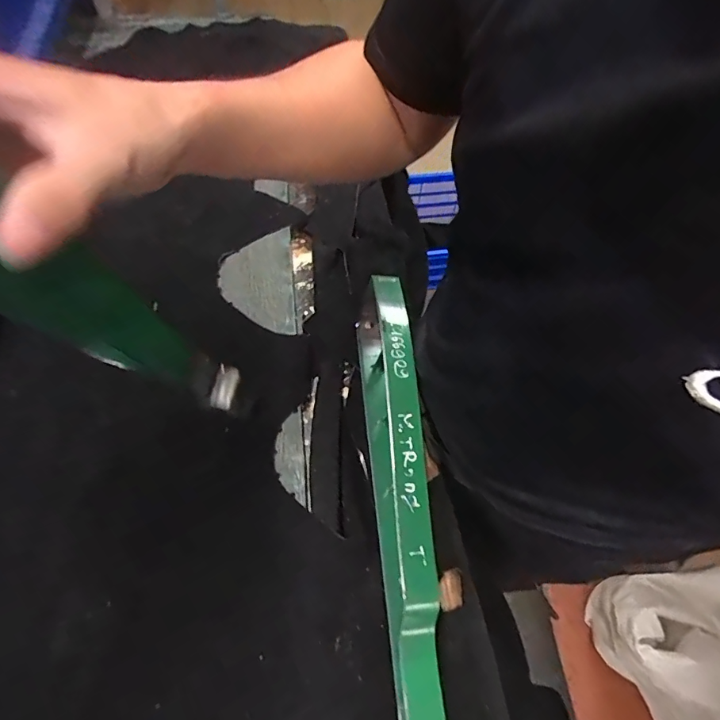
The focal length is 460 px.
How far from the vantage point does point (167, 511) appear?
0.46 m

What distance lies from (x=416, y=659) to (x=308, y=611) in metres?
0.10

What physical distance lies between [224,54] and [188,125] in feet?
2.19

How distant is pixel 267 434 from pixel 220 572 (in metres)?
0.14

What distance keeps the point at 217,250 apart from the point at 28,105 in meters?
0.43

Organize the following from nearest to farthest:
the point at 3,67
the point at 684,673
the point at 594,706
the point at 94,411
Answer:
the point at 3,67 < the point at 94,411 < the point at 684,673 < the point at 594,706

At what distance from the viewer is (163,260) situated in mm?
543

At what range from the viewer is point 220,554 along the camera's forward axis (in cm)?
43.9

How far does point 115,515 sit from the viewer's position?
44.5 centimetres

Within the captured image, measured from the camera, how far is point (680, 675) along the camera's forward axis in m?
1.00

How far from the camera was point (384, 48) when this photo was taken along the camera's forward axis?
1.118 feet

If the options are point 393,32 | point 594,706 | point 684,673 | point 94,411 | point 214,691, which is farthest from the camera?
point 594,706

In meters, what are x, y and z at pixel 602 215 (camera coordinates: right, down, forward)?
(0.099, -0.059, 0.184)

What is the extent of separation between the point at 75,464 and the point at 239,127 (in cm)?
36.2

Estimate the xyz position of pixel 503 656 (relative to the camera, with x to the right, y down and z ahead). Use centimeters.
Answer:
(14.9, 30.7, 47.4)

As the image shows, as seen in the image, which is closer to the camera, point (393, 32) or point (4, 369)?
point (393, 32)

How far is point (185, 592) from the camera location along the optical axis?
412 mm

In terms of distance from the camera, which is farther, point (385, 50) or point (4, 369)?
point (4, 369)

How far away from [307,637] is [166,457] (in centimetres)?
22.3

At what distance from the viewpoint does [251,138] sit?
0.908 ft

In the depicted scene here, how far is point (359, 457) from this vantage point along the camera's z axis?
1.660 feet

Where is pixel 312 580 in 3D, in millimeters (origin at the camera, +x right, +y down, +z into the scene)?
(-43, 200, 414)

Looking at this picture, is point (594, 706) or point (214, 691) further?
point (594, 706)
